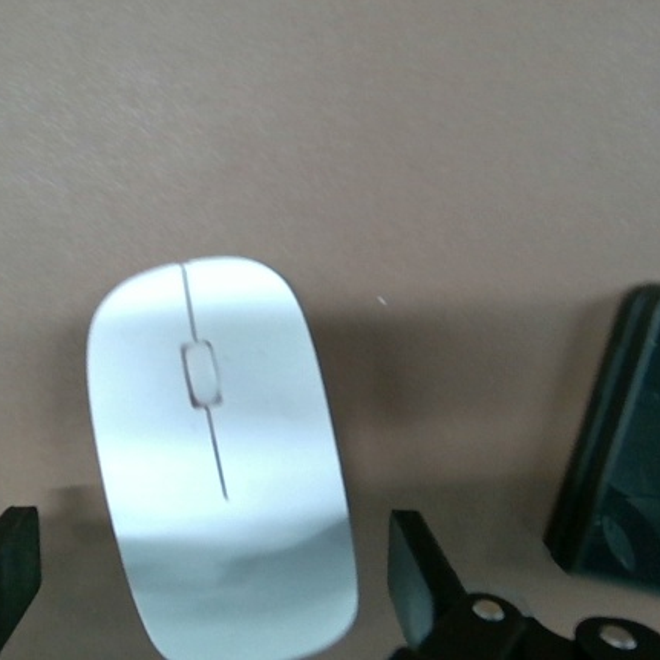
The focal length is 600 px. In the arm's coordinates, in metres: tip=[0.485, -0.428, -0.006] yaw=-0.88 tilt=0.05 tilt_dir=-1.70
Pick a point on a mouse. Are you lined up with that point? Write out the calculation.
Mouse: at (219, 447)
Where the gripper would land: (215, 523)
Gap right in the image ≈ 0.002 m
Gap up in the image ≈ 0.027 m
Image right, in the arm's axes = (cos(yaw), sin(yaw)) = (cos(-0.88), sin(-0.88)) = (0.637, -0.771)
Image up, in the arm's axes = (-sin(yaw), cos(yaw)) = (0.771, 0.637)
Move = gap right × image right + gap up × image up = 0.002 × (0.637, -0.771) + 0.027 × (0.771, 0.637) = (0.022, 0.016) m
Goal = tip + move = (0.485, -0.428) + (0.022, 0.016) = (0.507, -0.412) m
Length of the move = √(0.022² + 0.016²) = 0.027 m
Lined up (within 0.02 m)? 0.027 ≥ 0.02, so no
